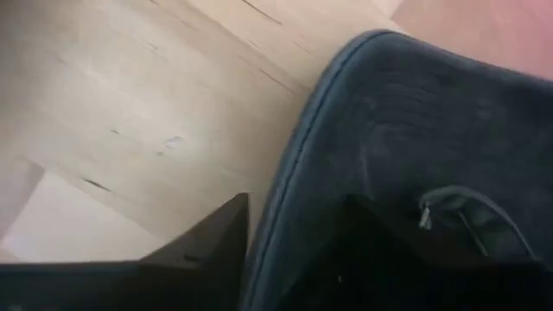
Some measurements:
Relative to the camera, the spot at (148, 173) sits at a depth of 12.3 centimetres.
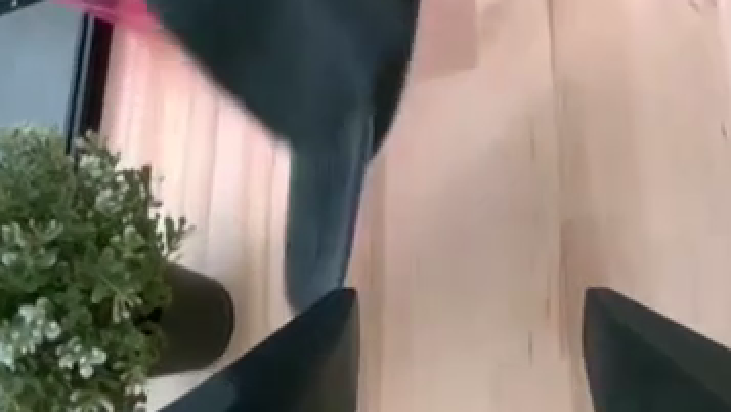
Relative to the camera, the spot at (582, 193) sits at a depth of 35.9 centimetres.
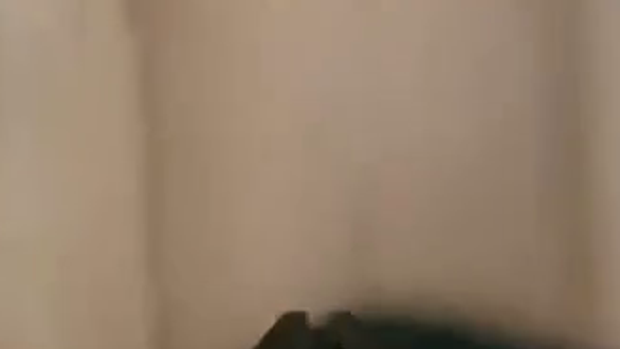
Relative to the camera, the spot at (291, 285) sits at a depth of 19.8 centimetres.
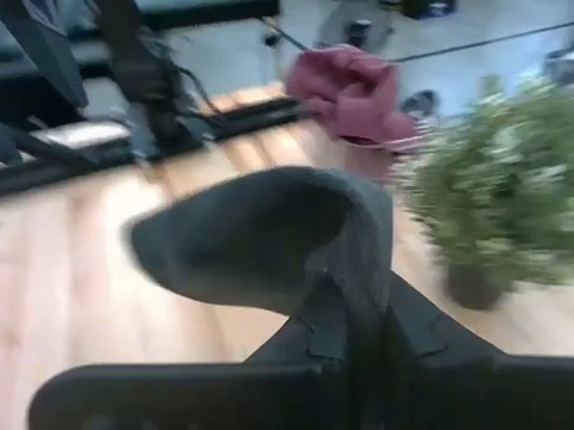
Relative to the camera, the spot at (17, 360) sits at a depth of 39.1 centimetres.
